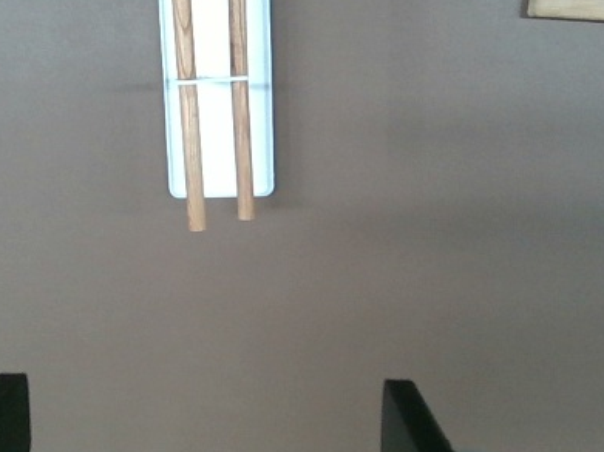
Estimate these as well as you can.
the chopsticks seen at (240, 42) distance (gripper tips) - 0.37 m
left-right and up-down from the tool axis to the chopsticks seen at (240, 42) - right: 0.01 m / up: 0.15 m
